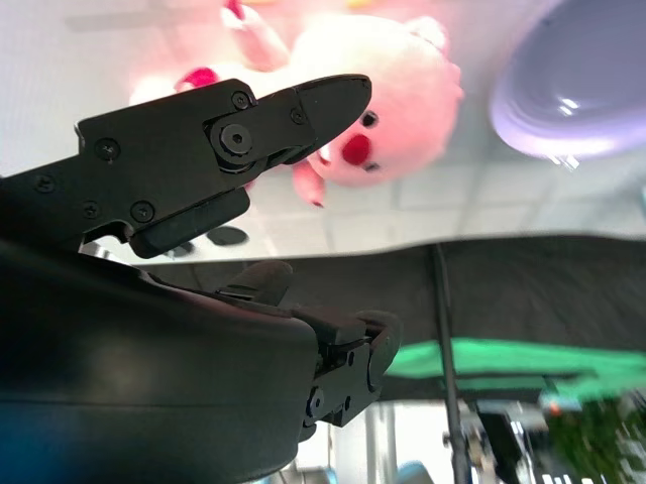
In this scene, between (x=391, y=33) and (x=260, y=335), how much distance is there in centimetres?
23.0

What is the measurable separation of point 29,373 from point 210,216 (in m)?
0.045

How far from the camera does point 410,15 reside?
0.271 meters

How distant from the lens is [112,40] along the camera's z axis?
282mm

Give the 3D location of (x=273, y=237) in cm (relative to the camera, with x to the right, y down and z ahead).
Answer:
(-7.3, -1.0, 55.2)

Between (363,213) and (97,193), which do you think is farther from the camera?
(363,213)

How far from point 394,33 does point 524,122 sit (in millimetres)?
153

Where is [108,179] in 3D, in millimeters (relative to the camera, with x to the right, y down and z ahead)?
(-38, -11, 69)

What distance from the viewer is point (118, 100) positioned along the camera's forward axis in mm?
330

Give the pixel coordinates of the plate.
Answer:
(580, 85)

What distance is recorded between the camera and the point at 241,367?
0.237 feet

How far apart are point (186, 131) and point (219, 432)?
0.057 meters

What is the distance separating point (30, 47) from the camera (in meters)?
0.285

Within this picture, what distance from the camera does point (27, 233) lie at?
60mm

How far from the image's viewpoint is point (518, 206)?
0.490 m

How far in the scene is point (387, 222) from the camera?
0.522 m

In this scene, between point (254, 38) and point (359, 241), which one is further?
point (359, 241)

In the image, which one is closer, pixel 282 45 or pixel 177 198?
pixel 177 198
